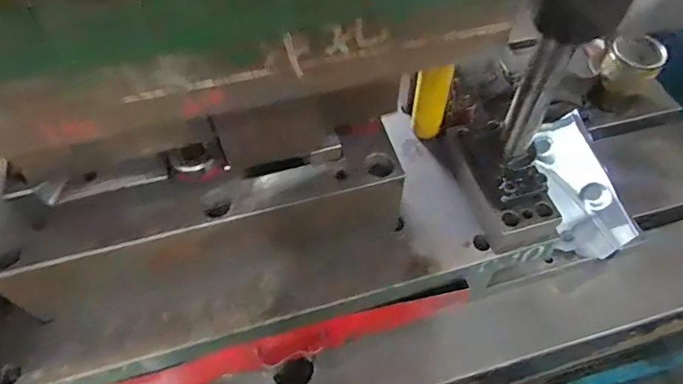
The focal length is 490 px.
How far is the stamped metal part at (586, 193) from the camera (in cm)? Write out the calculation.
Opposite edges: (541, 126), (609, 256)
Real size ≈ 19.9 cm
Size in pixels = √((609 - 541)² + (256 - 126)²) = 147 px
Depth = focal length × real size / size in pixels = 490 × 19.9 / 147 = 66.3 cm
